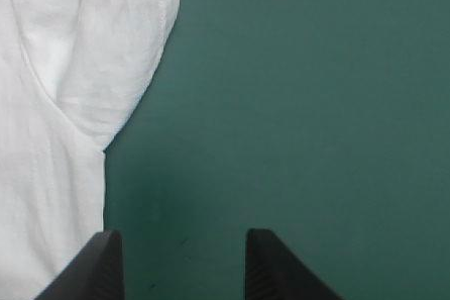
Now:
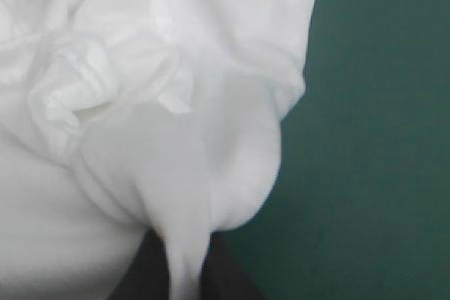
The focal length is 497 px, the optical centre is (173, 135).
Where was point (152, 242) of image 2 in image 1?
on the gripper
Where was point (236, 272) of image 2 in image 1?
on the gripper
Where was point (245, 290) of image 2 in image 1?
on the gripper
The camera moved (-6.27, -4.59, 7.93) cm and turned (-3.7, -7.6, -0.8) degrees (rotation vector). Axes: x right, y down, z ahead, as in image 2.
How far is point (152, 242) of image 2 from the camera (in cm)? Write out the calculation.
In image 1: it moves with the camera, so can't triangulate
Estimated depth ~ 10.9 cm
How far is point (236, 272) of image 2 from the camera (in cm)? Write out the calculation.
In image 1: it moves with the camera, so can't triangulate
Estimated depth ~ 9.7 cm
